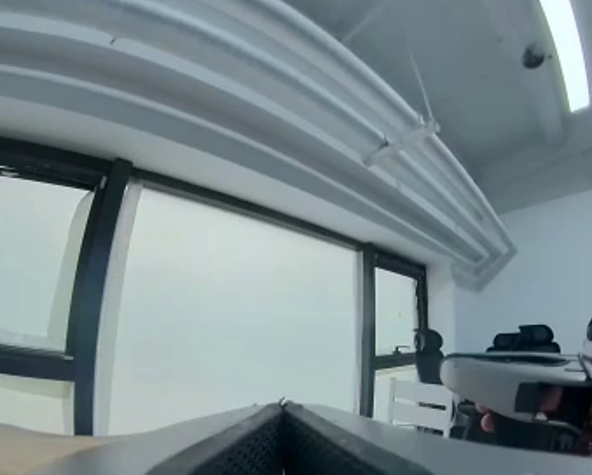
(1) Range to the surface at (x=409, y=353)?
Solution: roughly 2.0 m
(2) The surface at (x=60, y=381) or the surface at (x=409, y=271): which one is nearer the camera?
Solution: the surface at (x=60, y=381)
(3) How far is the surface at (x=289, y=302) from me, looking through this camera?
Solution: roughly 1.5 m
(4) How far does the camera sit from the surface at (x=502, y=196)?
Solution: roughly 2.8 m
(5) Need the closer of the surface at (x=145, y=201) and the surface at (x=505, y=336) to the camera.
Solution: the surface at (x=145, y=201)
(6) So how far is the surface at (x=60, y=381) from the surface at (x=505, y=336)?
Solution: roughly 3.3 m
